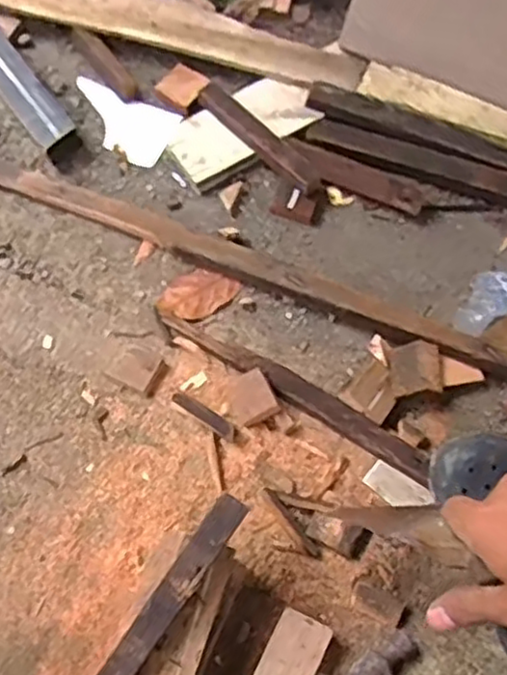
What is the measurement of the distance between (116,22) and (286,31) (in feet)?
0.822

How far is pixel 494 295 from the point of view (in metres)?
0.912

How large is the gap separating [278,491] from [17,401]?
1.154 ft

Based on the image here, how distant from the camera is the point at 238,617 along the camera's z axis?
2.513 ft

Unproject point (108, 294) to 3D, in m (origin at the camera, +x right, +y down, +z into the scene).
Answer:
(-0.192, -0.049, 0.950)

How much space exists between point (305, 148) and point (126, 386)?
399 mm

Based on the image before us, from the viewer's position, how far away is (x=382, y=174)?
39.51 inches

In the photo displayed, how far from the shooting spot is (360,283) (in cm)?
96.0

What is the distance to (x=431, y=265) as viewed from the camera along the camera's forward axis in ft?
3.206

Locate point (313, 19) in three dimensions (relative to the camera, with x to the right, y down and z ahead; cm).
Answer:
(8.5, -44.1, 114.6)

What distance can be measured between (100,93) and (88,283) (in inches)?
11.43

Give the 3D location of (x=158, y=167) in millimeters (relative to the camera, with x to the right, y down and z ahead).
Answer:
(-132, -221, 1031)

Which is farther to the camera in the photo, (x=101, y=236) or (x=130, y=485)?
(x=101, y=236)

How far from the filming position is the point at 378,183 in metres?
0.998

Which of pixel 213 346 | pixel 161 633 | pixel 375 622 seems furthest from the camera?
pixel 213 346

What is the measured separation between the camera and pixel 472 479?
745mm

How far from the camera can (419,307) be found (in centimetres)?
95.6

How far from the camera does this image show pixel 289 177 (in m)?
1.003

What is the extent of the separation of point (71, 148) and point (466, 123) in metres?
0.535

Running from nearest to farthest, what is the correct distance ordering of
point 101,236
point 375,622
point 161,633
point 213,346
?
1. point 161,633
2. point 375,622
3. point 213,346
4. point 101,236

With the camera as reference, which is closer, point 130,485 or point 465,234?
point 130,485

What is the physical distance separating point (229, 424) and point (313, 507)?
14.2 cm

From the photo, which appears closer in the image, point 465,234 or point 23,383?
point 23,383
